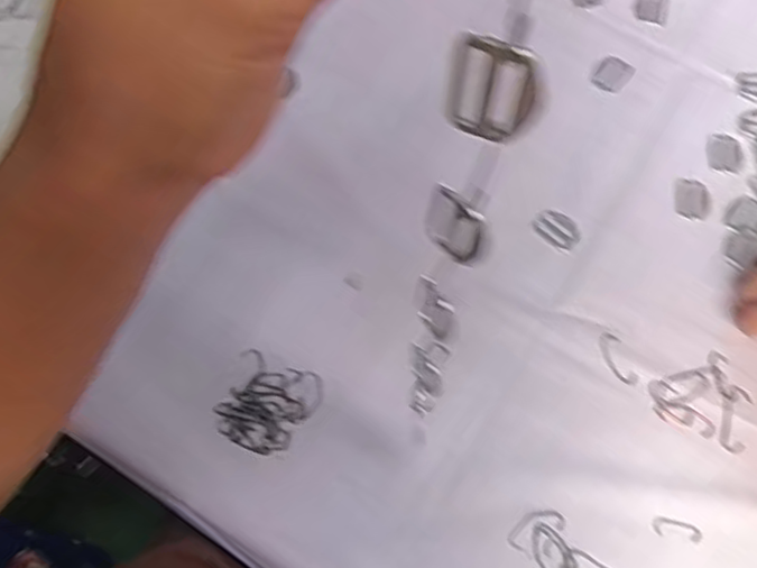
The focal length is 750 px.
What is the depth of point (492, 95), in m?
0.19
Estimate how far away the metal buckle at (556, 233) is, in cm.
54.6
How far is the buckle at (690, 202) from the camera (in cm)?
55.6
